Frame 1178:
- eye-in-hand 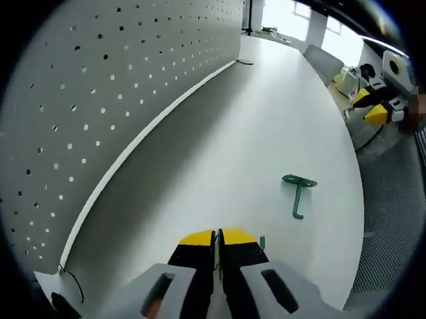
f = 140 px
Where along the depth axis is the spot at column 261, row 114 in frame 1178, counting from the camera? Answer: Its depth is about 22.1 cm.
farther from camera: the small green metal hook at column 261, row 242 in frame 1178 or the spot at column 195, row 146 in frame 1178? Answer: Farther: the spot at column 195, row 146 in frame 1178
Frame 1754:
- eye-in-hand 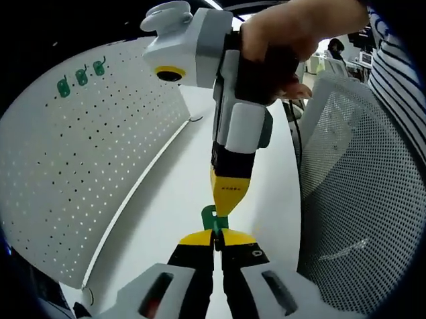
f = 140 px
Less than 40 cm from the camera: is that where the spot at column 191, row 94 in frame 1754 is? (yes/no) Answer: no
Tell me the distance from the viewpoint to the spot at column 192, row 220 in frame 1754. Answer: It's roughly 22.0 cm from the lens.
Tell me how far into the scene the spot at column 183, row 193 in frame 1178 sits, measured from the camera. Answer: It's about 14.4 cm away.
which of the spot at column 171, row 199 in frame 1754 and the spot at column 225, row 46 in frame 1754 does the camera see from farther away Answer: The spot at column 171, row 199 in frame 1754, by depth.
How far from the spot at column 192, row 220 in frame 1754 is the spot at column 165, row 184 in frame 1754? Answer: 12.3 cm
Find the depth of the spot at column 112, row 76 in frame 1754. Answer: 23.8 cm or so.
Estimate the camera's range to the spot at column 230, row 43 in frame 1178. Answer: About 30.6 cm.
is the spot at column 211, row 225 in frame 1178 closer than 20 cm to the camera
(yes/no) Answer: yes
